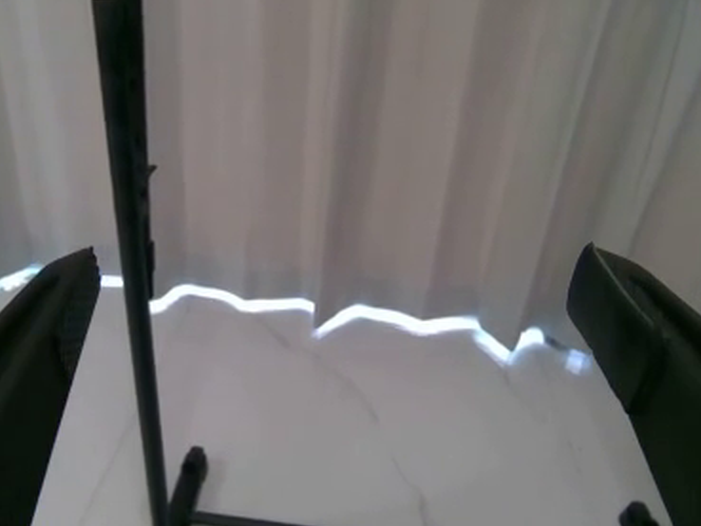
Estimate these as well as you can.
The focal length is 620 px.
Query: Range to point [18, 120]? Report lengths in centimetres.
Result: 127.6
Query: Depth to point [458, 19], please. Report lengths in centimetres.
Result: 113.7
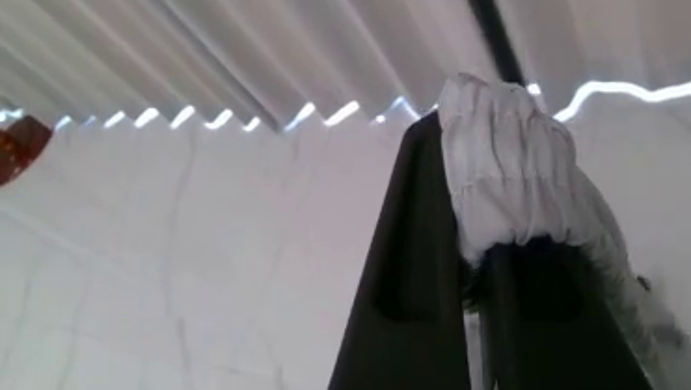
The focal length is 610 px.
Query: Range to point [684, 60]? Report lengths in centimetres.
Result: 127.8
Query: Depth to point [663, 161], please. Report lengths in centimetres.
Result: 130.6
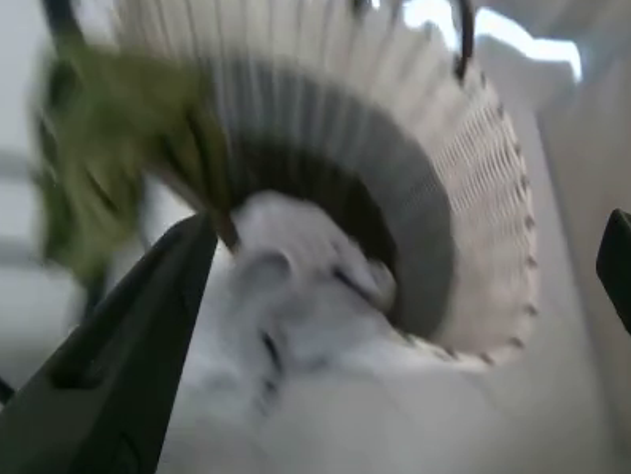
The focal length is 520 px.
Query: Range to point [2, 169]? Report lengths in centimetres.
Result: 84.7
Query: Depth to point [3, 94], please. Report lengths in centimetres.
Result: 90.7
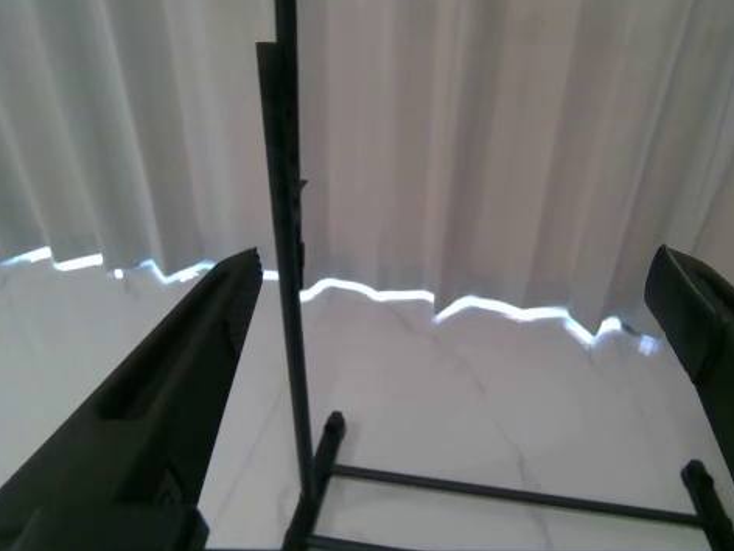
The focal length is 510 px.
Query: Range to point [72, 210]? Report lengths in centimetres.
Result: 151.2
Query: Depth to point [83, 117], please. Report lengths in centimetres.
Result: 135.0
